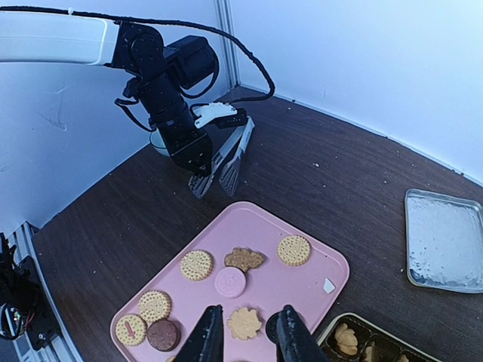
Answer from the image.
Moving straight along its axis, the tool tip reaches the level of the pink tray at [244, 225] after 277 mm.
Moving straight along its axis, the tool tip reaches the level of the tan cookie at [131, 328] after 119 mm.
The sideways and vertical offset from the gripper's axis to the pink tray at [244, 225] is 4 mm left and 143 mm down.
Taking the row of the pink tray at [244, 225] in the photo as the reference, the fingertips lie below it.
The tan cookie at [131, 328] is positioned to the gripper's left.
